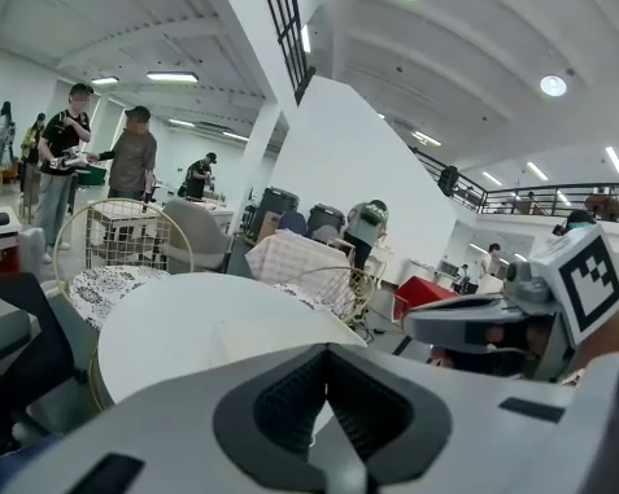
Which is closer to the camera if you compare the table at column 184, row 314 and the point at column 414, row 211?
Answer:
Weighing the table at column 184, row 314 against the point at column 414, row 211 for camera distance, the nearer is the table at column 184, row 314.
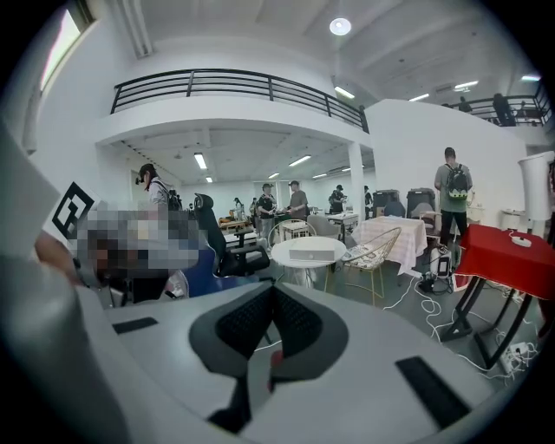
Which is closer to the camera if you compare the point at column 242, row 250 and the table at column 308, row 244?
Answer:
Weighing the point at column 242, row 250 against the table at column 308, row 244 for camera distance, the nearer is the table at column 308, row 244.
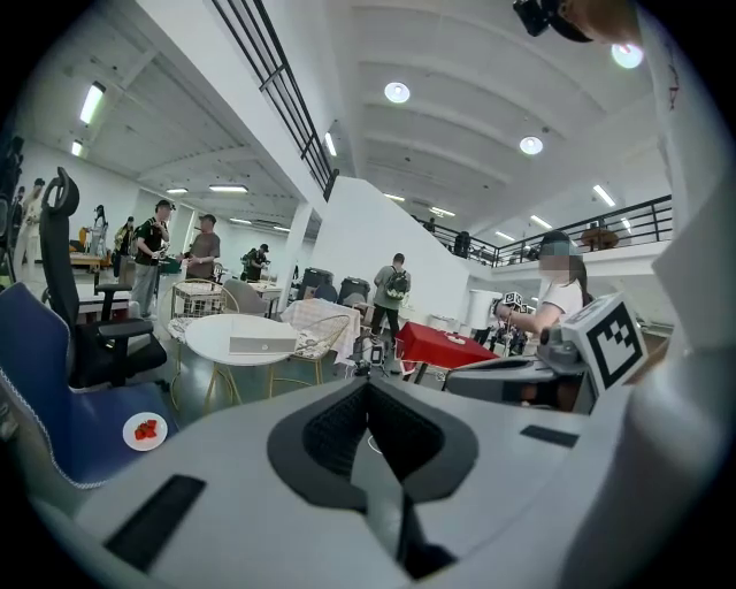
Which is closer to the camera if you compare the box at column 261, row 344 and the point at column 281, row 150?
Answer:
Weighing the box at column 261, row 344 against the point at column 281, row 150 for camera distance, the nearer is the box at column 261, row 344.
